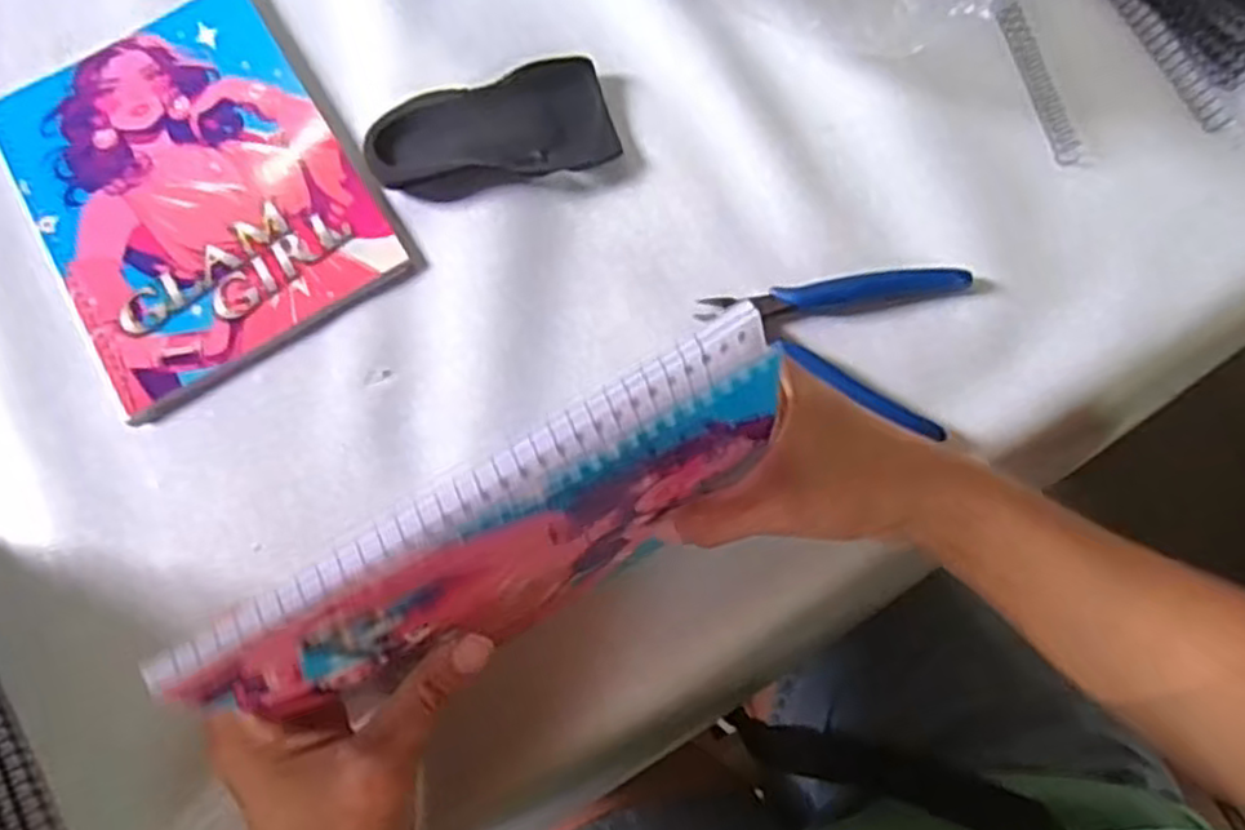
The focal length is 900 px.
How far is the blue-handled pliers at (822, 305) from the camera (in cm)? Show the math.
Edge pixels: (699, 305), (945, 440)
Real span across the view ≈ 13.0 cm
Span in the image = √((945 - 699)² + (440 - 305)²) = 281 px
Distance from the camera = focal length × real span / span in the image = 900 × 13.0 / 281 = 41.6 cm
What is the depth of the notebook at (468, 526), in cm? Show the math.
Edge pixels: (193, 708), (779, 352)
Real span across the view ≈ 23.7 cm
Span in the image = √((779 - 193)² + (708 - 352)²) = 686 px
Distance from the camera = focal length × real span / span in the image = 900 × 23.7 / 686 = 31.1 cm
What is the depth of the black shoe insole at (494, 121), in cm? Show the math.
Edge pixels: (367, 165), (607, 104)
Real span across the view ≈ 12.3 cm
Span in the image = √((607 - 367)² + (165 - 104)²) = 248 px
Distance from the camera = focal length × real span / span in the image = 900 × 12.3 / 248 = 44.6 cm
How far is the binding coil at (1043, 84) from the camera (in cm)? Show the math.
Edge pixels: (1004, 4), (1074, 165)
Real span across the view ≈ 8.9 cm
Span in the image = √((1074 - 1004)² + (165 - 4)²) = 176 px
Distance from the camera = focal length × real span / span in the image = 900 × 8.9 / 176 = 45.5 cm
